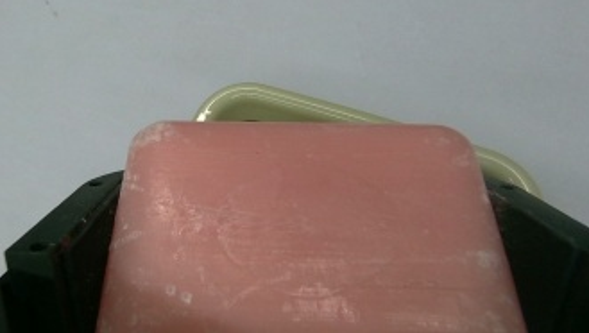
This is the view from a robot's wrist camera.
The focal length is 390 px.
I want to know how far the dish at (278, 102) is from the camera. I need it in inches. 5.8 in
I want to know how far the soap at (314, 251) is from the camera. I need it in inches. 2.7 in
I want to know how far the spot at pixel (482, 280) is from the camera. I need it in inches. 2.7 in
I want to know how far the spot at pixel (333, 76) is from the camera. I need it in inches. 7.5 in
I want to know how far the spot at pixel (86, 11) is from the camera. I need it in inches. 8.9 in
